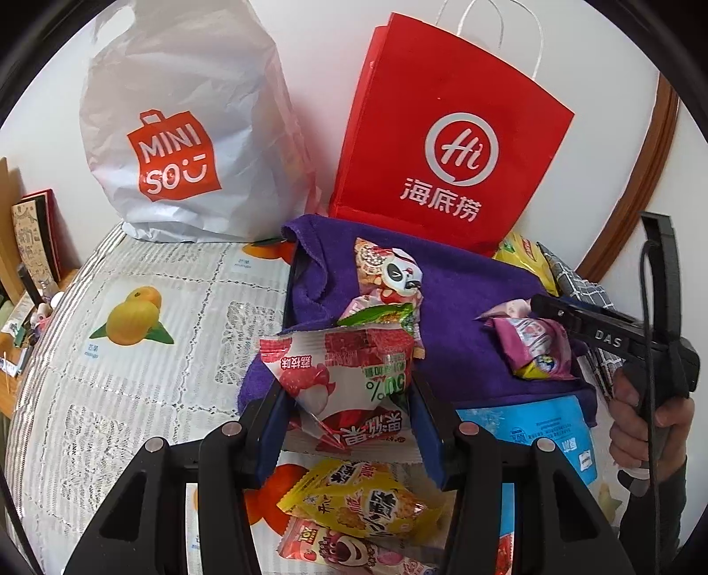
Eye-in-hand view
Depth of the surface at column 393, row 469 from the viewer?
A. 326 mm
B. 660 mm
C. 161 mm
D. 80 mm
C
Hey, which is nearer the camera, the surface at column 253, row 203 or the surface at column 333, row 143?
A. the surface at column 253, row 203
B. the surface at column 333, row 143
A
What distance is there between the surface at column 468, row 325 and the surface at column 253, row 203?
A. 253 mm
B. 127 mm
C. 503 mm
A
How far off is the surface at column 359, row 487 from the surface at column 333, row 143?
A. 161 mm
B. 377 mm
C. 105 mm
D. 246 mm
B
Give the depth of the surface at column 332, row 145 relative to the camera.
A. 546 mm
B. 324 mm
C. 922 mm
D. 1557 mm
B
